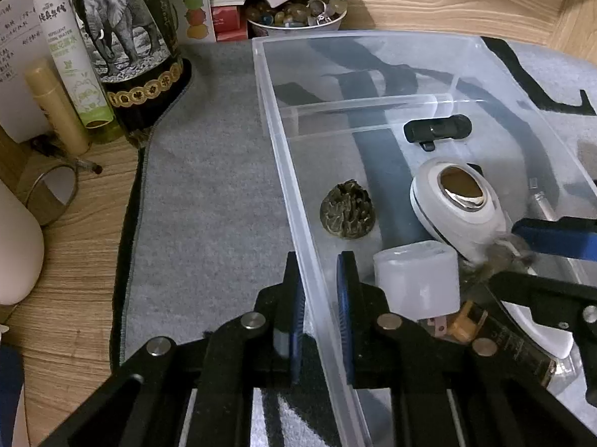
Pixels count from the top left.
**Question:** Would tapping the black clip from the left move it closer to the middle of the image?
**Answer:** No.

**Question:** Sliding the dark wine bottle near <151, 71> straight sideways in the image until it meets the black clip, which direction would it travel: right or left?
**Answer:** Right.

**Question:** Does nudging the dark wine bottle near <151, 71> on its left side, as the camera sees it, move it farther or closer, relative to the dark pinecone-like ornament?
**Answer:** Closer.

